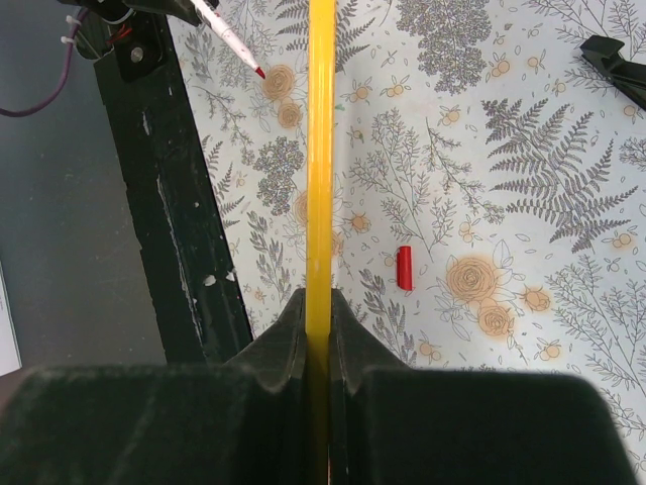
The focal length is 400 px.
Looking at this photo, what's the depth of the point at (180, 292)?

About 18 in from the camera.

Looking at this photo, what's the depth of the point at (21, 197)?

About 23 in from the camera.

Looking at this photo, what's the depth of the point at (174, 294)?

About 19 in from the camera.

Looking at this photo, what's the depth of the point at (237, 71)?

About 18 in from the camera.

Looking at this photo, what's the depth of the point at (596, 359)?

About 13 in from the camera.

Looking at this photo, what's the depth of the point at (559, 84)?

About 13 in from the camera.

